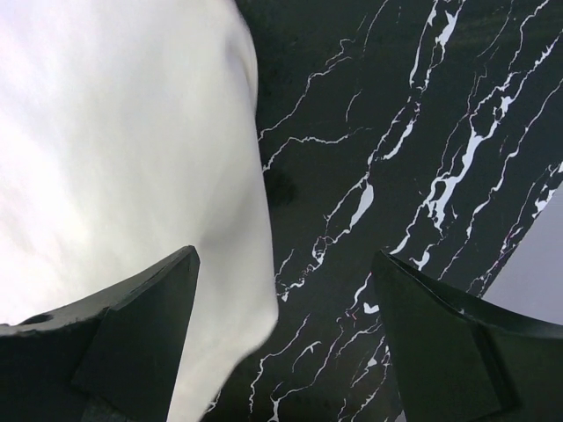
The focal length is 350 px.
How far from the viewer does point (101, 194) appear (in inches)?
5.88

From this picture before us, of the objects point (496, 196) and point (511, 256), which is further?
point (511, 256)

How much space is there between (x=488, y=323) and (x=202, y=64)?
0.452 ft

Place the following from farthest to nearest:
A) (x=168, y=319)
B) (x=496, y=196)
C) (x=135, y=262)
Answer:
(x=496, y=196) > (x=135, y=262) > (x=168, y=319)

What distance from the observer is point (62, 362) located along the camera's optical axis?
61mm

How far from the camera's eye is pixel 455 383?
0.08 m

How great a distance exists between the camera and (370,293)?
227 millimetres

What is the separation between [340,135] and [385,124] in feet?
0.09

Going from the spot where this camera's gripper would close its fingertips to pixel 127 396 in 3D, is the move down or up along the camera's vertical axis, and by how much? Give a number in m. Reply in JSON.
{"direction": "down", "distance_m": 0.027}

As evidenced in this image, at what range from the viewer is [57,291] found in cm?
15.7

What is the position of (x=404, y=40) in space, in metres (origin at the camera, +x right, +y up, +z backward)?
(0.060, 0.088, -0.172)

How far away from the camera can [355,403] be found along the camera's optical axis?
26.4 cm

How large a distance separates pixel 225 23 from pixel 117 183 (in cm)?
8.2

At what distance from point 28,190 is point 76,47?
6.0cm

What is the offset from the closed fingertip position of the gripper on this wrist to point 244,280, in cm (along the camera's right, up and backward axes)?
(-2.1, -1.7, -3.9)

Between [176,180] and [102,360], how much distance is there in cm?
9.7

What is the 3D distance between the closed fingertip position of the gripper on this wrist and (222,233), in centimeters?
4.1

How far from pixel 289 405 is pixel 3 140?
0.738 ft

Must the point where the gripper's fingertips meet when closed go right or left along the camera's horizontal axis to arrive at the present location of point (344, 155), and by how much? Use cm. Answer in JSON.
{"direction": "right", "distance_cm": 3.3}

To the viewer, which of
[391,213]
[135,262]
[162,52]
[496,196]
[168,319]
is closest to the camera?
[168,319]

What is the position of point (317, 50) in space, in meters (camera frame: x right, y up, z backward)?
(0.015, 0.077, -0.160)

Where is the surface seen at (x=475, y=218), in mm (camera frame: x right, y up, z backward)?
(131, -3, -236)

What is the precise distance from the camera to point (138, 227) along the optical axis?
16.0 centimetres

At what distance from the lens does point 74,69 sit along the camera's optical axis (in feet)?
0.43

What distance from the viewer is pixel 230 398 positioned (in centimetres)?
21.9

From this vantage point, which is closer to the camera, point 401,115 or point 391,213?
point 401,115

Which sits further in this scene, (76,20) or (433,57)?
(433,57)
